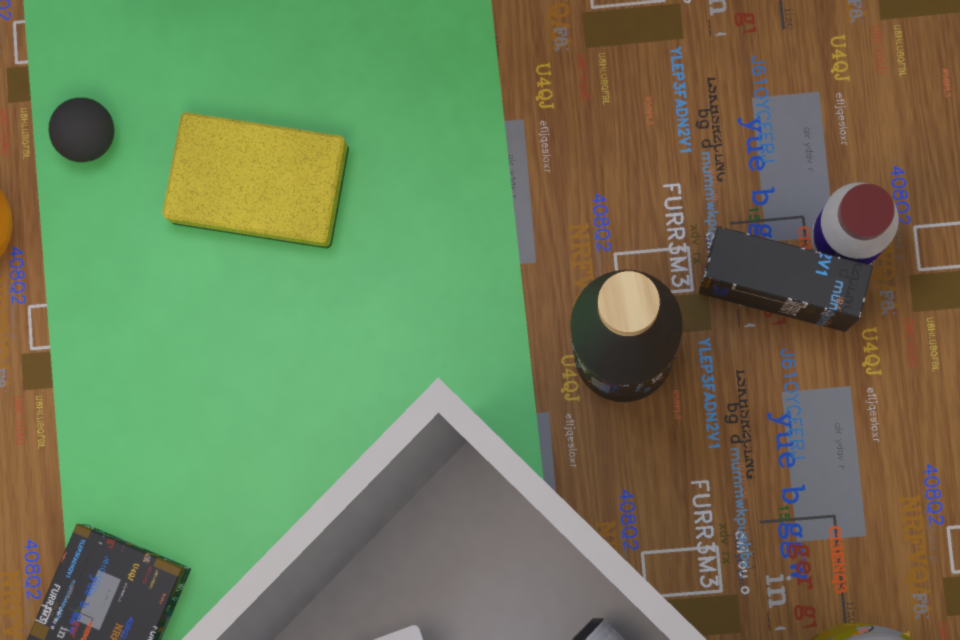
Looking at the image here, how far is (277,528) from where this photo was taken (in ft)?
3.917

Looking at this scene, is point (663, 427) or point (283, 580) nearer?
point (283, 580)

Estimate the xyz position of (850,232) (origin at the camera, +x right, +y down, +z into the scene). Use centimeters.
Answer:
(20.7, -4.9, 110.4)

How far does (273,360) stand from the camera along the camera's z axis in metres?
1.207

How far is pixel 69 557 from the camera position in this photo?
3.845 ft

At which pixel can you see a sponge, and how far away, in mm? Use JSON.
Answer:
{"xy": [256, 180], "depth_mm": 1196}

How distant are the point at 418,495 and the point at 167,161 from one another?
26.0cm

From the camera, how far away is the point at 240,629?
1014mm

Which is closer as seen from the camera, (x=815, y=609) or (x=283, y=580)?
(x=283, y=580)

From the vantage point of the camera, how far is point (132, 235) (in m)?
1.222

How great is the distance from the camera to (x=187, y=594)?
1192mm

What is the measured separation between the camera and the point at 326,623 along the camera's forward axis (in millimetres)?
1182

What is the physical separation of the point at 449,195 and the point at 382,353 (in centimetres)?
10.5

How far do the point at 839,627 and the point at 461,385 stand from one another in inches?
10.42

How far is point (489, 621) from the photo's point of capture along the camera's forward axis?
1176 mm

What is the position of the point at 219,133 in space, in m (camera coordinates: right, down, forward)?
(-0.158, -0.113, 1.201)

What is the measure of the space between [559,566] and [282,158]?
297 millimetres
